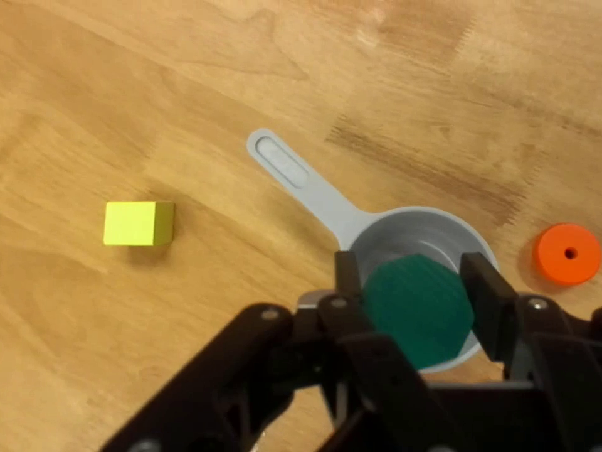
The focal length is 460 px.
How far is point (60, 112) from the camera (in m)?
0.35
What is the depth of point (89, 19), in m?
0.35
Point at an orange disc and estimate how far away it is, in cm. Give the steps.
Location: (566, 247)
Edge pixels: (533, 254), (601, 254)
Apparent span = 601 - 533 = 68 px
Real span ~ 3.7 cm
Depth = focal length * real span / apparent span = 460 * 3.7 / 68 = 25.0 cm
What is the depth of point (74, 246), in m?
0.33
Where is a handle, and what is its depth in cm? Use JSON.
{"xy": [340, 217], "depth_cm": 24.5}
